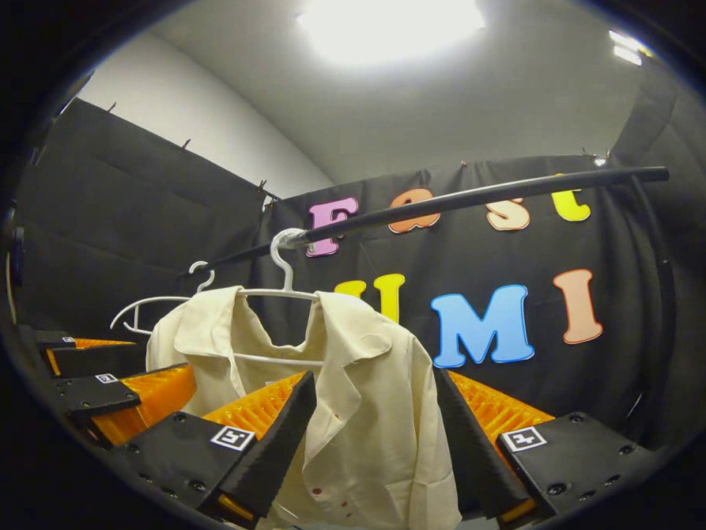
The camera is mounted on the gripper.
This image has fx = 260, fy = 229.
When pixel column 500, row 422 and pixel column 306, row 96 are compared by camera distance, the farther is pixel column 306, row 96.
Relative to the camera, pixel column 254, row 371 sits at a depth of 28 cm.
The estimated depth of pixel column 520, row 184 from the camera is 18 cm.
